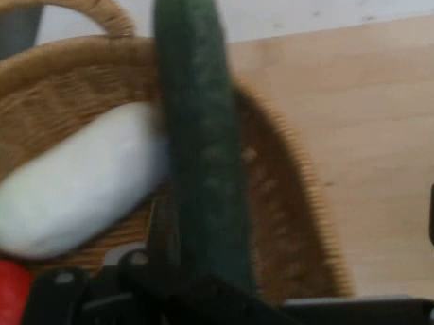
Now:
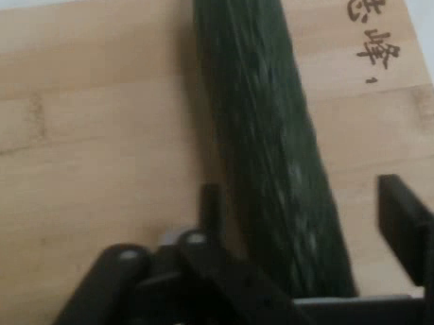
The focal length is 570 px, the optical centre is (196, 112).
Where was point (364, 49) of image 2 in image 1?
out of view
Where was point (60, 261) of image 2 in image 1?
out of view
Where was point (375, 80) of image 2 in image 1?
out of view
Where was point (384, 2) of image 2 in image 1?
out of view
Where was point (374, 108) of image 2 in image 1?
out of view
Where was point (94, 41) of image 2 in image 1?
out of view
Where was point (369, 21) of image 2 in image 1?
out of view
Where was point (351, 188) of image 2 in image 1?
out of view
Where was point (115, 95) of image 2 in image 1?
out of view
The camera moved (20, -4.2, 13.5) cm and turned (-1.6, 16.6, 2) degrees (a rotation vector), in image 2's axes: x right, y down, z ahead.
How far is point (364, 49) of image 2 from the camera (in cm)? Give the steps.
In image 1: out of view, so can't triangulate
Estimated depth: about 28.1 cm
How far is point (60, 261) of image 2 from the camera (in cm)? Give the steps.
In image 1: out of view, so can't triangulate
Estimated depth: about 23.9 cm
